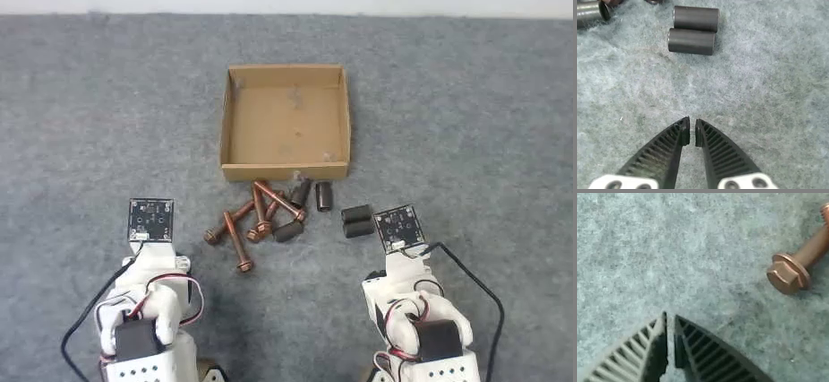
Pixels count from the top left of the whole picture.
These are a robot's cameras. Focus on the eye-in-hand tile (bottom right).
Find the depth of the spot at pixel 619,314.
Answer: About 15.7 centimetres.
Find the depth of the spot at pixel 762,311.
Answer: Maybe 14.9 centimetres.
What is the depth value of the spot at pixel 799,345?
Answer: It's about 14.4 centimetres away.
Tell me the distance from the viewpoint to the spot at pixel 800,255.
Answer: The camera is 14.1 centimetres from the spot at pixel 800,255.
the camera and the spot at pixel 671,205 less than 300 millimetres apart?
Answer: Yes.
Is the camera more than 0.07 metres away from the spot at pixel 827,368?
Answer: Yes.
